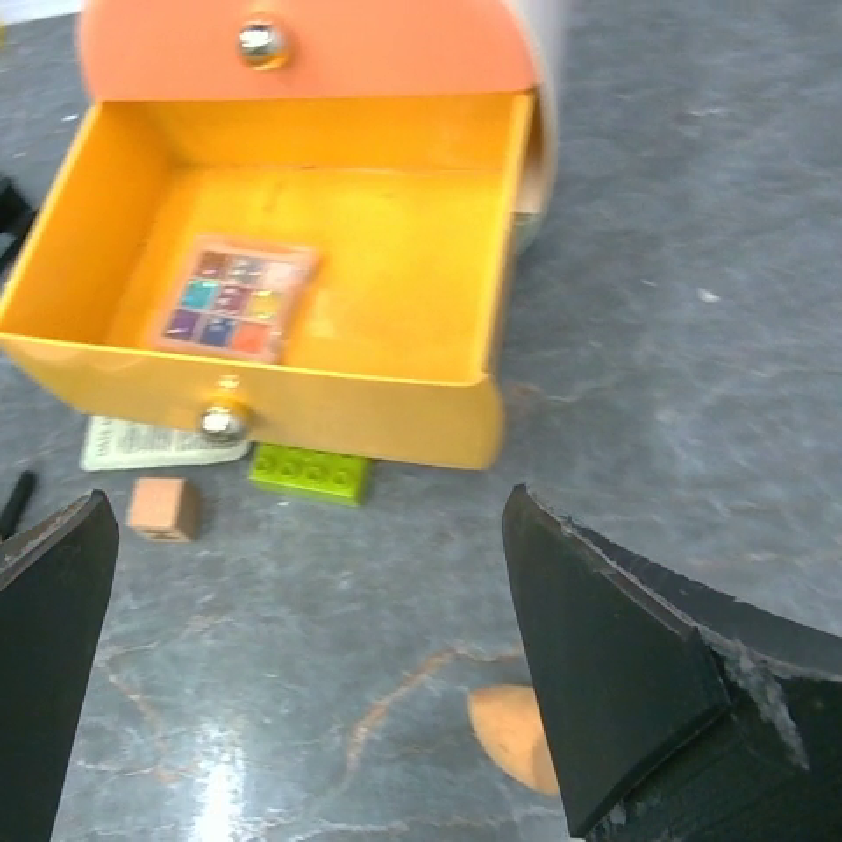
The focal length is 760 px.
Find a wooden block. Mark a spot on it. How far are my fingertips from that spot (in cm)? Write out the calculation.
Where the fingertips would meet: pixel (307, 509), depth ~ 15.0 cm
Wooden block: pixel (167, 499), depth ~ 43.4 cm
Forward = object depth - fingertip depth = 43.4 - 15.0 = 28.4 cm
Right of the fingertips ~ -8.3 cm
Down from the fingertips ~ 2.6 cm
Straight-line distance = sqrt(forward**2 + right**2 + down**2) = sqrt(28.4**2 + (-8.3)**2 + 2.6**2) = 29.7 cm
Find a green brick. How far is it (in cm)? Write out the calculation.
Location: (316, 474)
Edge pixels: (253, 464), (365, 483)
Size in the image = sqrt((365 - 253)**2 + (483 - 464)**2) = 114 px
Real size ~ 6.7 cm
Depth = focal length * real size / size in the image = 760 * 6.7 / 114 = 44.7 cm
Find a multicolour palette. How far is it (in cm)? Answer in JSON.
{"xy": [244, 279], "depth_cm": 39.7}
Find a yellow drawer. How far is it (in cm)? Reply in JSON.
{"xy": [372, 179], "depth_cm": 41.0}
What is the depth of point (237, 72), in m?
0.339
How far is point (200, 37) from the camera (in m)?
0.328
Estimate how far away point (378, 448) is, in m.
0.332
